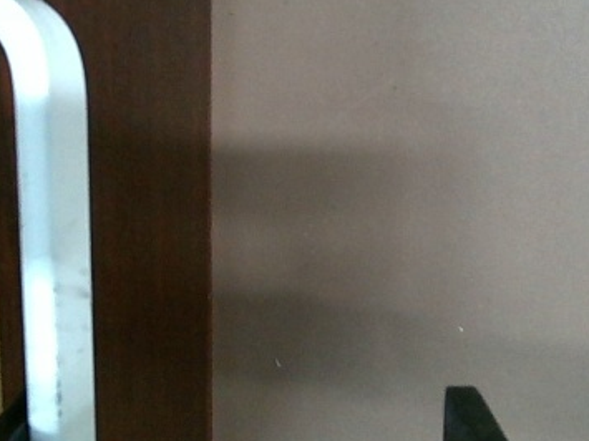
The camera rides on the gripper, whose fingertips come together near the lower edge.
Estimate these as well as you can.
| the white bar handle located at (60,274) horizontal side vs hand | Left. |
